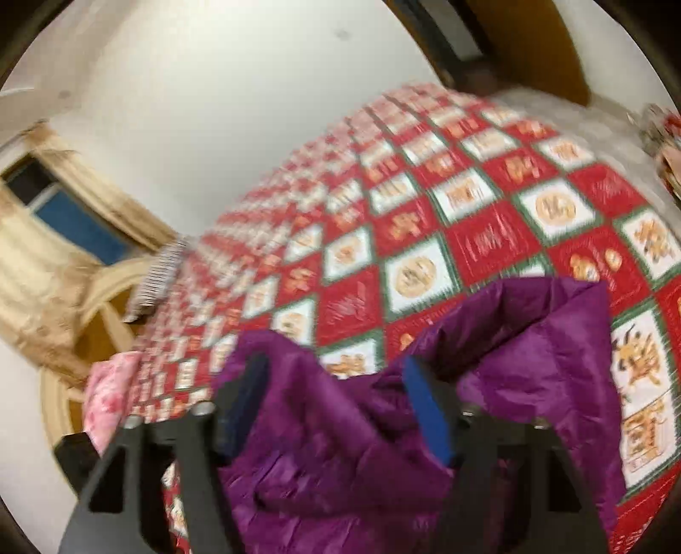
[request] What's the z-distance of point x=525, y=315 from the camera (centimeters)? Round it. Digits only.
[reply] 14
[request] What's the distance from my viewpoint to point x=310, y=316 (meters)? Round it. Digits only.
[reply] 0.35
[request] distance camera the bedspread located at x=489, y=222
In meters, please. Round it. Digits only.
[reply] 0.22
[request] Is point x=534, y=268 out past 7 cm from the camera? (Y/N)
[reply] Y
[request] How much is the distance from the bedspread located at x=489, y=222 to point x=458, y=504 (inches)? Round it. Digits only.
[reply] 10
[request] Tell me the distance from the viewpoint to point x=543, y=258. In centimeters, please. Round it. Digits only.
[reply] 16
